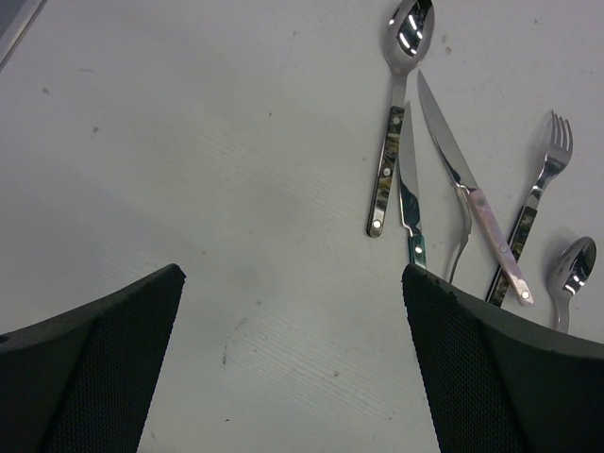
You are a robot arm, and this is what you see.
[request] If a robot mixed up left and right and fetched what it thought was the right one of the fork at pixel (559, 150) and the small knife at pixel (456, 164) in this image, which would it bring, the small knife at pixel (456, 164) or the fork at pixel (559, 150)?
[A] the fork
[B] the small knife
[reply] [B] the small knife
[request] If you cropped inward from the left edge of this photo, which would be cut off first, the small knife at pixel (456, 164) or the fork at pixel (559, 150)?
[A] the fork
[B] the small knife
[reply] [B] the small knife
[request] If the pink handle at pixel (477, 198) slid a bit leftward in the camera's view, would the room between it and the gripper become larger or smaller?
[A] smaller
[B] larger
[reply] [A] smaller
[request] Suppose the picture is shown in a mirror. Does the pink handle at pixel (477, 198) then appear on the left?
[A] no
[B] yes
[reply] [B] yes
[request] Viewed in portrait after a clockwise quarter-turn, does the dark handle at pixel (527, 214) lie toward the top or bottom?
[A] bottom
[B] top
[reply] [A] bottom
